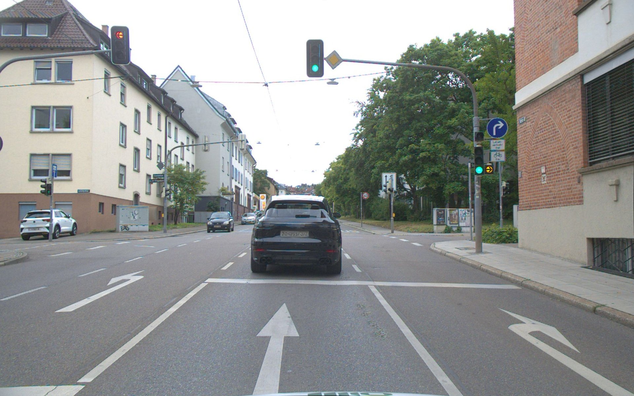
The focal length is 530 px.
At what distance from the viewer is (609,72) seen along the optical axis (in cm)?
1196

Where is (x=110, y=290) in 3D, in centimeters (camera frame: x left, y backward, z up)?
(385, -968, -165)

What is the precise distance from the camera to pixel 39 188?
33262 mm

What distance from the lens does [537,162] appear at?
15.3m

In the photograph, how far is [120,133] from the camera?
38420 mm

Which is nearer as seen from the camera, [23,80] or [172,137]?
[23,80]

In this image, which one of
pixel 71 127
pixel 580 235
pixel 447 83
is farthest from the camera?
pixel 447 83

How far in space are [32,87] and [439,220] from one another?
2678cm

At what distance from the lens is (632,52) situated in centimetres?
1095

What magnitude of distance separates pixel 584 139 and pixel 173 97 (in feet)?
192

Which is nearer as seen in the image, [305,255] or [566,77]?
[305,255]

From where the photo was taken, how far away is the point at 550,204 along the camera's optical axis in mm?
14542

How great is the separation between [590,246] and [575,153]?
222cm

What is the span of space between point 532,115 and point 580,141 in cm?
286

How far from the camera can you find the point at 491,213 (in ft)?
140

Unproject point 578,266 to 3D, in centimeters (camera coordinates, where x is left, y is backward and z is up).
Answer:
(-592, -1230, -157)

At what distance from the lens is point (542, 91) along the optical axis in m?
14.8

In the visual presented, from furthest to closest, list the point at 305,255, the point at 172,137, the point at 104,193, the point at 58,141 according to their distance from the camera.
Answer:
the point at 172,137 → the point at 104,193 → the point at 58,141 → the point at 305,255

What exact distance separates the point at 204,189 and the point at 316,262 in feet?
140

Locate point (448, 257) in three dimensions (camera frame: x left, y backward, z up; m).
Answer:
(-3.76, -15.90, -1.78)

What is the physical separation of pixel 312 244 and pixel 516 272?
4.56 m

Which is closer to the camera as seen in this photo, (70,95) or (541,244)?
(541,244)

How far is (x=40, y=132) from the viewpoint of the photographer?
110ft
